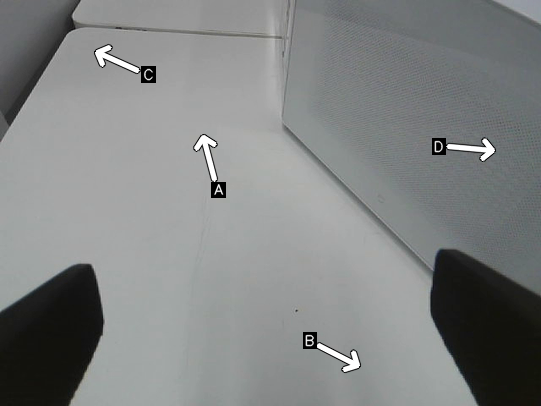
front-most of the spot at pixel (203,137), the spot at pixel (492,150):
the spot at pixel (492,150)
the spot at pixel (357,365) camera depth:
12.4 in
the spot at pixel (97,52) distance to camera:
22.3 in
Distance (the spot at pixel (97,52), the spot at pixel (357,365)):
17.3 in
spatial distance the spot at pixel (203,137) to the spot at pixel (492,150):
10.4 in
